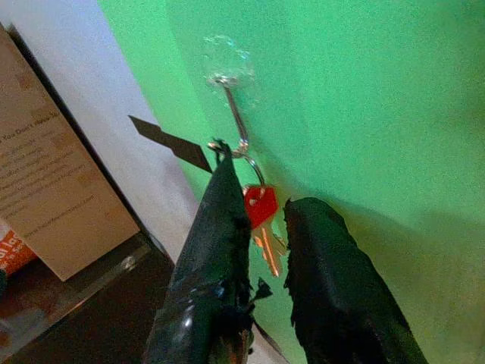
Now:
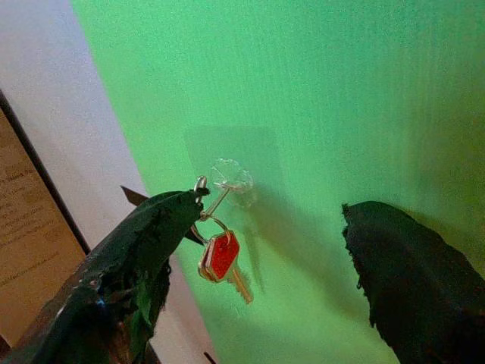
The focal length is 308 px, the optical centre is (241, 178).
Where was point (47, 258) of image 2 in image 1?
[83, 202]
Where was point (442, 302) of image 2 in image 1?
on the gripper
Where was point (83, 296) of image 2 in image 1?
on the gripper
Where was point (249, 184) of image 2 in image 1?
moved
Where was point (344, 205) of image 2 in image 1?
moved
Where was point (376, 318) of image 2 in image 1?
on the gripper
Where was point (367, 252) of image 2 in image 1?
on the gripper
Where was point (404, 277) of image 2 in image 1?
on the gripper
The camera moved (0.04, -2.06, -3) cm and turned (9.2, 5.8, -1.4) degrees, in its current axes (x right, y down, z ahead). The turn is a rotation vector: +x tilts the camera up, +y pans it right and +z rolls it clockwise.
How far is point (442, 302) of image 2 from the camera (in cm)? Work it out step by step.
Match in image 1: it moves with the camera, so can't triangulate
Estimated depth: about 6.2 cm
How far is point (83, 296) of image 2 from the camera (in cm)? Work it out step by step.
Match in image 1: it moves with the camera, so can't triangulate
Estimated depth: about 6.0 cm
